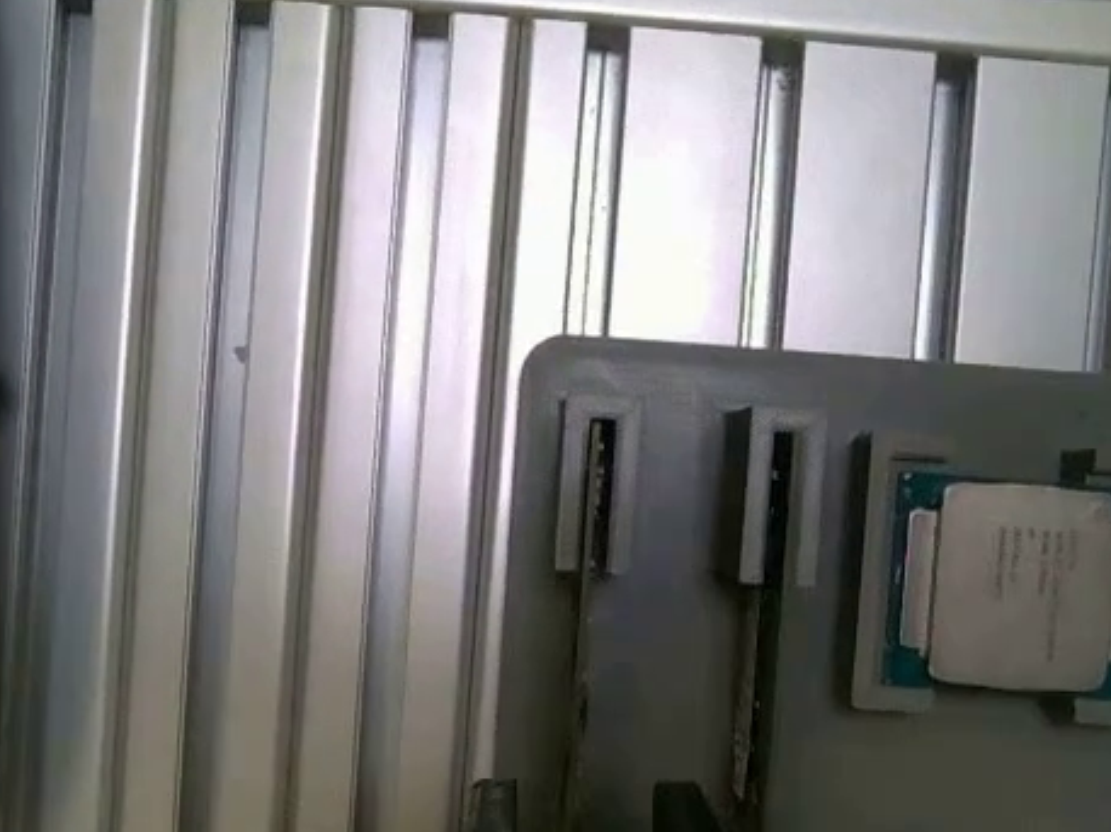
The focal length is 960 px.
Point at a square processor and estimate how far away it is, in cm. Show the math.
Location: (1015, 573)
Edge pixels: (1008, 690), (1021, 484)
Size in the image = √((1021 − 1008)² + (690 − 484)²) = 206 px
Real size ≈ 4.3 cm
Distance from the camera = focal length × real size ÷ size in the image = 960 × 4.3 ÷ 206 = 20.0 cm
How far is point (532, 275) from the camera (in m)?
0.219
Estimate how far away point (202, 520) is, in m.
0.221
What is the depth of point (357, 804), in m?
0.222
